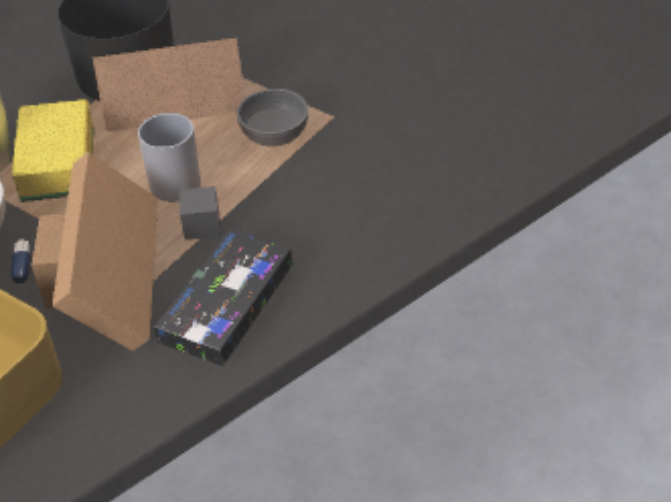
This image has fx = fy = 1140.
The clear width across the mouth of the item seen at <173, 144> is 4.8 cm.
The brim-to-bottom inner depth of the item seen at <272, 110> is 2.0 cm.
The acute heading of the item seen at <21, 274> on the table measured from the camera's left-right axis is 82°.
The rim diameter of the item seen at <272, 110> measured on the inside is 6.7 cm.
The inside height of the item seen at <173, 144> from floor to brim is 6.4 cm.
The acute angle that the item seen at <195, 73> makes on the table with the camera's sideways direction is 12°.
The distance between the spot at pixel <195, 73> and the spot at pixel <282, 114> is 9.9 cm.
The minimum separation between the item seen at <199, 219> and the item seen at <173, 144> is 2.0 cm.
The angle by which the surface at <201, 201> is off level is 1°.
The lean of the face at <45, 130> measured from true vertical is 90°.
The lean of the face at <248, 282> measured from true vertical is 90°.
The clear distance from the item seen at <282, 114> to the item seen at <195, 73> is 1.2 cm.
